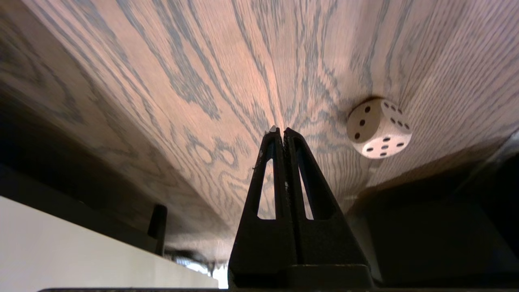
(1) How wide is the dice from the gripper's point of view? (in inches)
Solution: 2.4 inches
(2) Determine the distance from the white ledge to the dice. (in inches)
Solution: 12.3 inches
